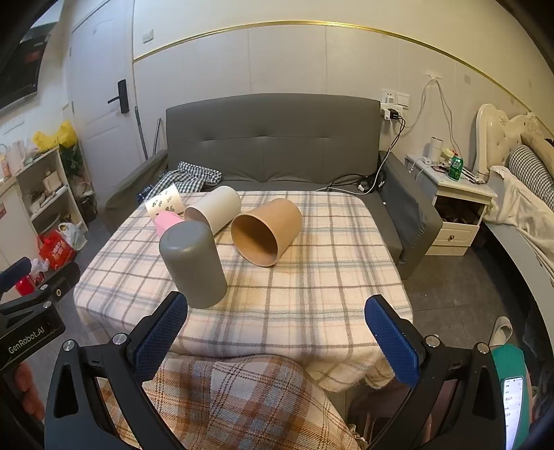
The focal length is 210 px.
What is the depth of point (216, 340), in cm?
22.5
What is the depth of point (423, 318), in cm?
71.2
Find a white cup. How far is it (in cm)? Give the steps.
Pixel: (218, 207)
Edge pixels: (203, 197), (226, 224)
Size in the image = sqrt((226 - 203)^2 + (224 - 197)^2) = 35 px
Actual size: about 6.5 cm
Depth = focal length * actual size / size in the image = 210 * 6.5 / 35 = 39.0 cm
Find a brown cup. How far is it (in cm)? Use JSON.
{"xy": [277, 217], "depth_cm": 30.3}
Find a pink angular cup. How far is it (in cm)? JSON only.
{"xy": [166, 219], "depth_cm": 34.1}
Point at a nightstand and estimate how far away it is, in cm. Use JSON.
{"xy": [447, 196], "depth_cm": 75.2}
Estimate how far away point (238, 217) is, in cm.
30.8
